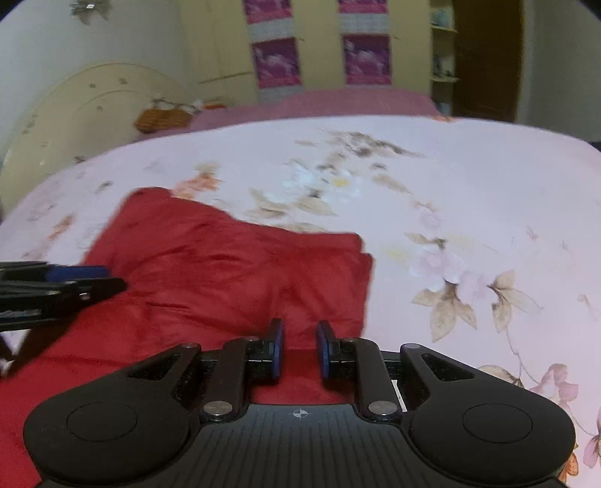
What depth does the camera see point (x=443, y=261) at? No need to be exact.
Approx. 22 centimetres.
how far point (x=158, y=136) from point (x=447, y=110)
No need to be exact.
Approx. 261 centimetres.
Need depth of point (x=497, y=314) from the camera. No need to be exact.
Approx. 18 centimetres.
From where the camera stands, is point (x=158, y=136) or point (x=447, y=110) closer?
Point (x=158, y=136).
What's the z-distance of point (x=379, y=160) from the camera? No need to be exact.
Approx. 35 centimetres.
